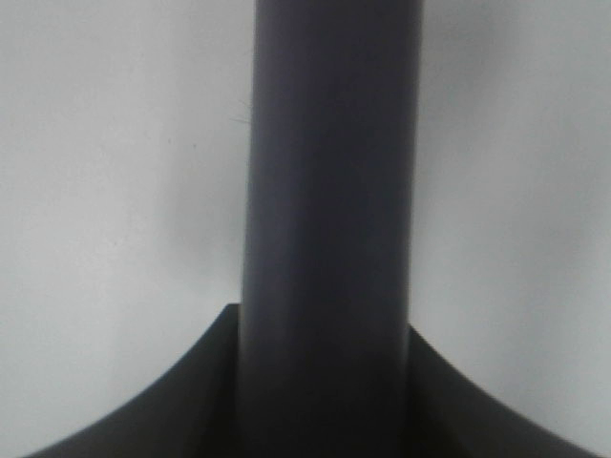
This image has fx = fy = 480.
Q1. How far into the scene is the surface at (4, 147), counting from the camera? Use metres.
A1. around 0.179 m

Q2. How far is the surface at (511, 52) away from the surface at (236, 77)? Use metres.
A2. around 0.108 m

Q3. Depth reading at the surface at (236, 77)? Use metres.
A3. around 0.182 m

Q4. Could you estimate how far the surface at (437, 102) is from the camera? Use metres.
A4. around 0.191 m

Q5. how far away is the surface at (431, 106) from the camera in this shot
Use metres.
A5. around 0.191 m

